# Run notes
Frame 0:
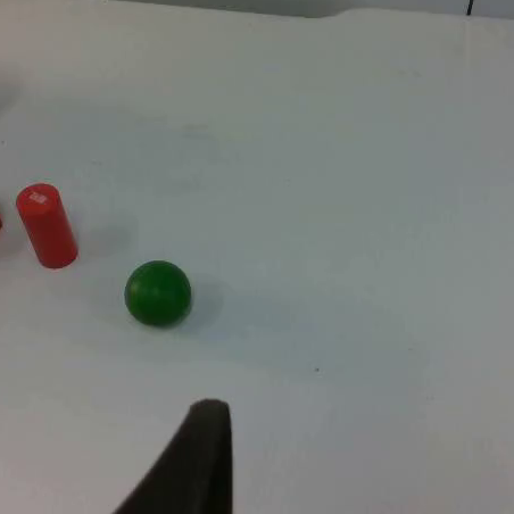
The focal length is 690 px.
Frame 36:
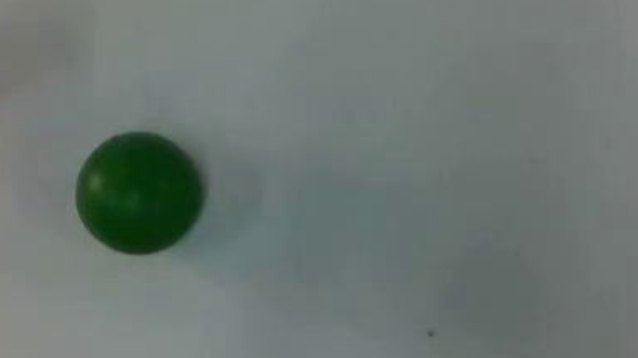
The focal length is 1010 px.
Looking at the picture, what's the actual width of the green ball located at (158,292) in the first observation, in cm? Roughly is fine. 4 centimeters.
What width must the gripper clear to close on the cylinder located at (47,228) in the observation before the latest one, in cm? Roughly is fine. 3 centimeters.
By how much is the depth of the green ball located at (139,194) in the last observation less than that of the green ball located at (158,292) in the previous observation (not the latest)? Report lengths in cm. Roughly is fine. 10 centimeters.
